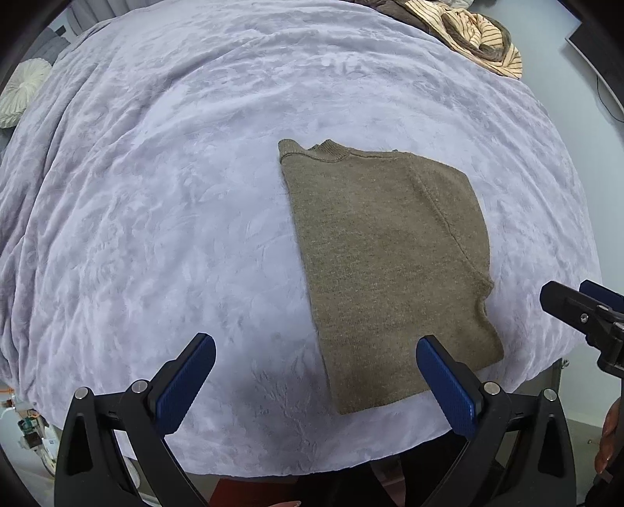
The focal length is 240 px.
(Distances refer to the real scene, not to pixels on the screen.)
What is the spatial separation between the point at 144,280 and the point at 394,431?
359 mm

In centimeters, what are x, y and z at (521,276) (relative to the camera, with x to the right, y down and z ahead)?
(31.2, 1.6, 26.3)

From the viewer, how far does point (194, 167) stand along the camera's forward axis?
0.915ft

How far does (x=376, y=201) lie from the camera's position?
0.252m

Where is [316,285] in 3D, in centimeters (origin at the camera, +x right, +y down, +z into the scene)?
(0.3, 1.9, 23.4)

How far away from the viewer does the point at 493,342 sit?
217 mm

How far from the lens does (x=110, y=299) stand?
0.802ft

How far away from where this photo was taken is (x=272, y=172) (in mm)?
282

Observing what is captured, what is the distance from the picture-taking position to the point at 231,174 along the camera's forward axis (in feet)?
0.916

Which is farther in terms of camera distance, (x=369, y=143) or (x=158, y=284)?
(x=369, y=143)

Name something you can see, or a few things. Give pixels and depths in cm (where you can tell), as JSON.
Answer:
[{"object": "round white cushion", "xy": [23, 90]}, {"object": "lilac blanket", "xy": [175, 215], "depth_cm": 27.0}, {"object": "olive-brown knit sweater", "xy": [390, 265], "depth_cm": 23.6}]

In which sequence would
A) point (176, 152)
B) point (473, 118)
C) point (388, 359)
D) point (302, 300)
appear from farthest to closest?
1. point (473, 118)
2. point (176, 152)
3. point (302, 300)
4. point (388, 359)

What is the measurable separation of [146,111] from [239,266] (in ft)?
1.283

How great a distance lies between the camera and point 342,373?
218 millimetres

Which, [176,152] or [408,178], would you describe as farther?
[176,152]

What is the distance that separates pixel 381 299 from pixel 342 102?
0.979ft

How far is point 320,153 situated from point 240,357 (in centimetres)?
26.2

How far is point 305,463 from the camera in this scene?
0.218 meters
